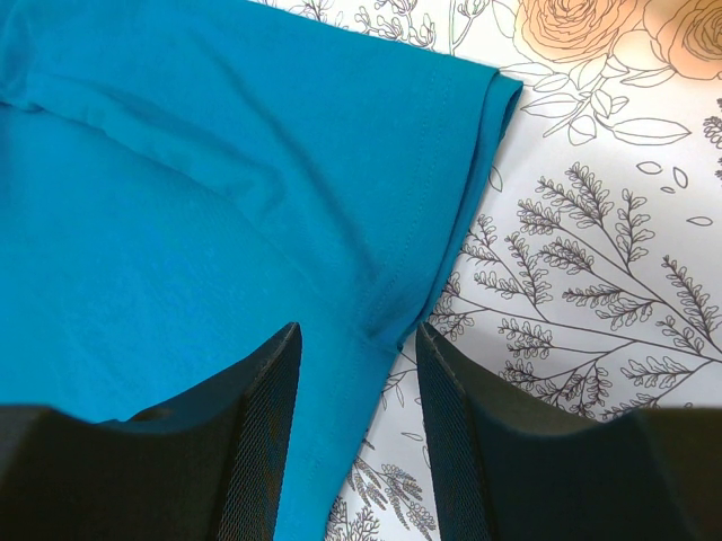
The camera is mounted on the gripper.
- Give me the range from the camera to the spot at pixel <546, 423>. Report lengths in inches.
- Roughly 2.7 inches.
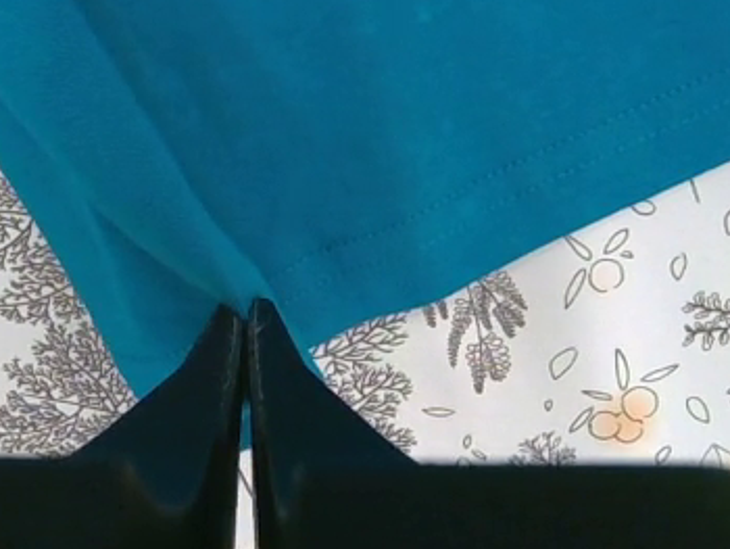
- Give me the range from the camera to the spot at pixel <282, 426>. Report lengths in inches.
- Roughly 3.5 inches.
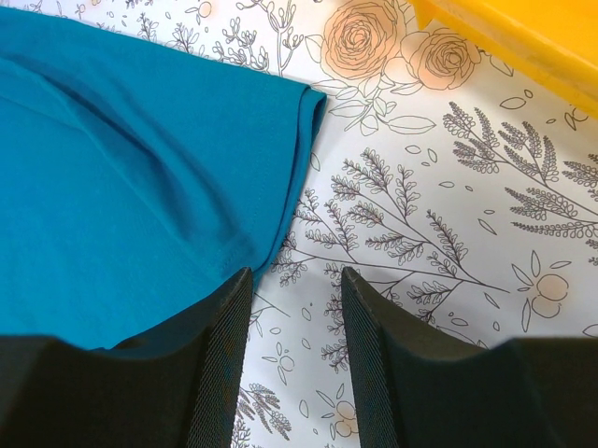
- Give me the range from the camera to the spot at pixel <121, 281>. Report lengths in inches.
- Roughly 9.3 inches.
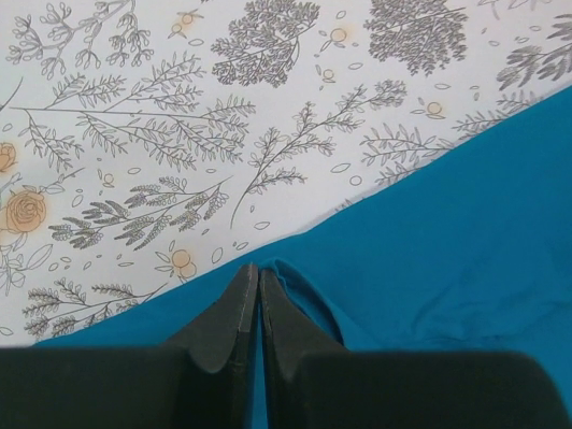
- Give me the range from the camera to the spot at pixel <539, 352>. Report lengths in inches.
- Roughly 8.7 inches.
